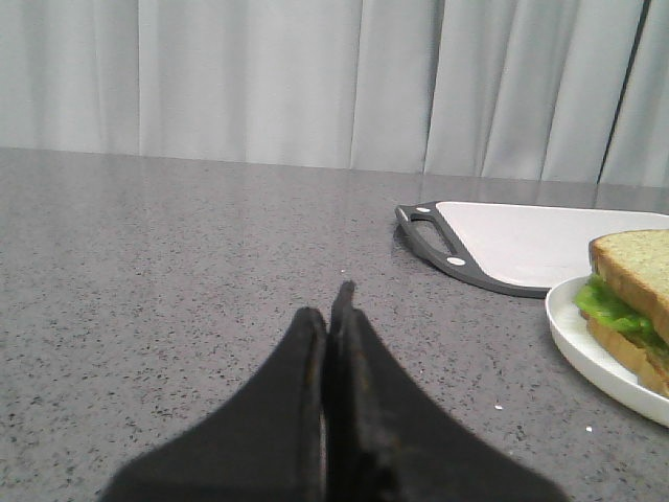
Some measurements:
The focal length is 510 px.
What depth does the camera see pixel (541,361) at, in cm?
31.2cm
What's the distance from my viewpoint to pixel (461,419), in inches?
10.1in
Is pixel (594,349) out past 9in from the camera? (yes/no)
Yes
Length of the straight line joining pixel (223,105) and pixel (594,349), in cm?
58.9cm
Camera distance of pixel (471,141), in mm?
782mm
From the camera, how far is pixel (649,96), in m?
0.772m
